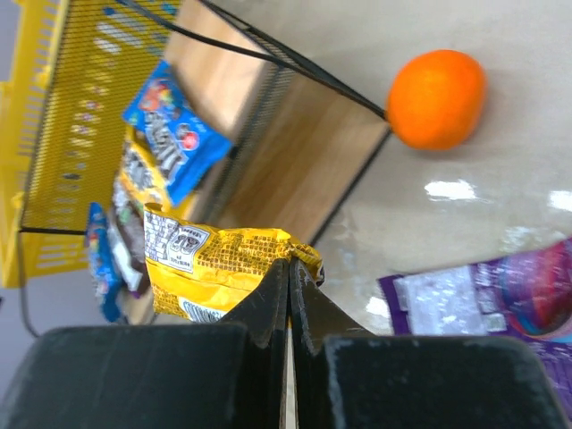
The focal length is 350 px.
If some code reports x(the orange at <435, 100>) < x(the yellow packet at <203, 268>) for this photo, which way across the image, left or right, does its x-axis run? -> left
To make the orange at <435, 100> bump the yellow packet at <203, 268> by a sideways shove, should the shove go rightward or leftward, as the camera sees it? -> leftward
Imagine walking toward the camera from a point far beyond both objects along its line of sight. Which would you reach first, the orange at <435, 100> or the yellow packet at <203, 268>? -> the orange
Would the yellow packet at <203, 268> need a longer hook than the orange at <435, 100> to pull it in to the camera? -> no
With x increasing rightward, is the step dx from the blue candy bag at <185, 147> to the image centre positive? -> yes
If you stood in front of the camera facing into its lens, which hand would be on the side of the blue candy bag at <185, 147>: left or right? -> right
